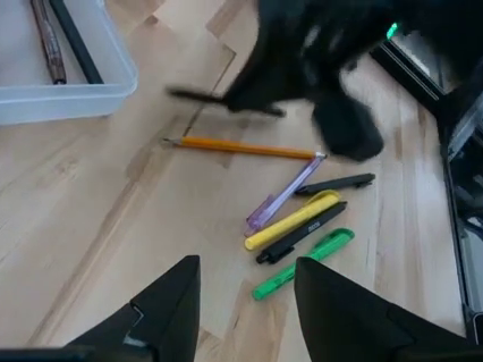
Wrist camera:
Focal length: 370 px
jaws right of the purple pen at (284,193)? (Y/N)
N
Relative to the yellow marker at (294,221), is the gripper on the right or the left in this photo?
Left
Along the camera's axes, how far is it from the orange pencil at (246,148) to the purple pen at (284,193) in each of left/right, up/down and forward/back?
33 mm to the right, then 40 mm down, then 2 mm back
